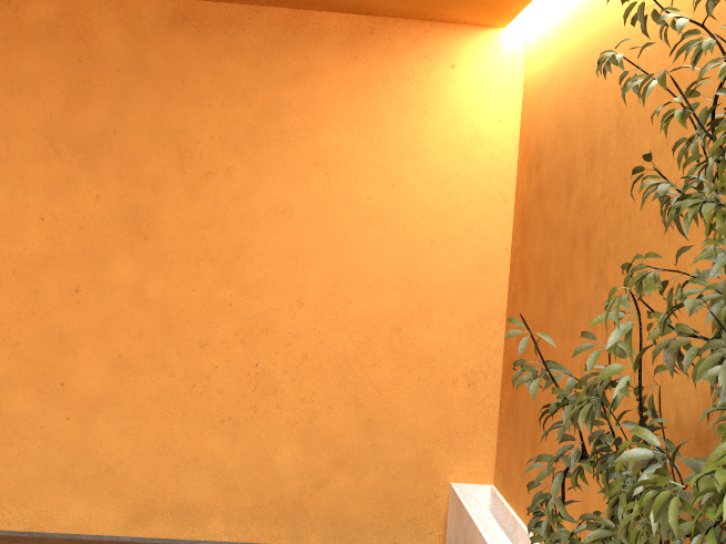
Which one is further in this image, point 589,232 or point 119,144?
point 119,144

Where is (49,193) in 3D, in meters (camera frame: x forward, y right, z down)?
(5.41, -1.73, -0.43)

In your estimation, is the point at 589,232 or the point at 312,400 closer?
the point at 589,232

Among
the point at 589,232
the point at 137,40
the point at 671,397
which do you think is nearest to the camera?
the point at 671,397

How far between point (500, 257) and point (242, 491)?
1.96 metres

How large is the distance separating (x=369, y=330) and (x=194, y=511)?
1403 mm

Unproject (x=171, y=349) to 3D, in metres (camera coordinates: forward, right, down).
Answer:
(5.48, -1.07, 0.43)

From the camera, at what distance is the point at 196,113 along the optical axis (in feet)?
17.9

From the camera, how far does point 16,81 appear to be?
537 centimetres

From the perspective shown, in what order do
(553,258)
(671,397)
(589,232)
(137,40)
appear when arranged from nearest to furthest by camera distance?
1. (671,397)
2. (589,232)
3. (553,258)
4. (137,40)

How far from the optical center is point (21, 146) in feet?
17.7

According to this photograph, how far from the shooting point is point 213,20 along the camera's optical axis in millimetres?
5430

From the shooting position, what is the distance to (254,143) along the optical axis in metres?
5.47

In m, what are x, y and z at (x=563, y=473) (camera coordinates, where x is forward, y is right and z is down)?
(2.76, 0.56, 0.56)

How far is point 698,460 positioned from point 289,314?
11.3ft

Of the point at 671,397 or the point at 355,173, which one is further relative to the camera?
the point at 355,173

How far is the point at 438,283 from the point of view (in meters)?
5.57

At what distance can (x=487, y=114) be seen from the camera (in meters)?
5.55

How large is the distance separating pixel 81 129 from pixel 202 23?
89cm

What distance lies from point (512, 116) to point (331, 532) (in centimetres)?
256

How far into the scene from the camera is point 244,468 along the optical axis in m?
5.53

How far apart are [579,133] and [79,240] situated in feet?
9.12

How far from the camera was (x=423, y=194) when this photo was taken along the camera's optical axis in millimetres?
5546
